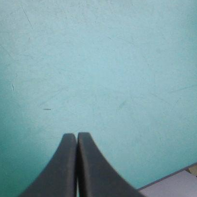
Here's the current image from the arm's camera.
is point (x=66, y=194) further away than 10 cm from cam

no

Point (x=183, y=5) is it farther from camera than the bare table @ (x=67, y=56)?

yes

